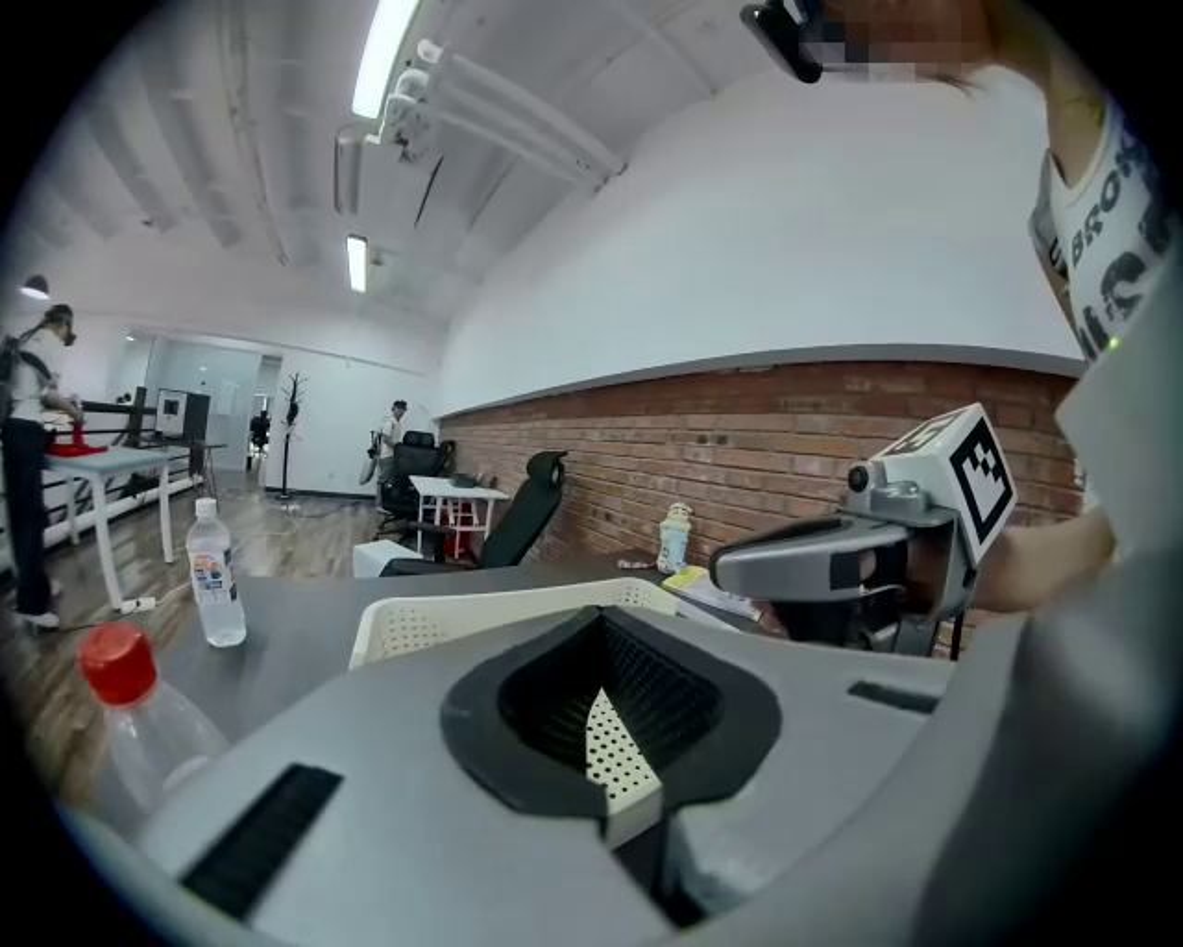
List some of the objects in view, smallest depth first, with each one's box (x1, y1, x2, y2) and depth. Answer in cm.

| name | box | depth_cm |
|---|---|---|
| light blue bottle | [656, 503, 693, 575] | 82.5 |
| black office chair | [381, 451, 566, 577] | 120.2 |
| white table | [409, 475, 508, 538] | 167.5 |
| black office chair | [375, 431, 455, 540] | 282.1 |

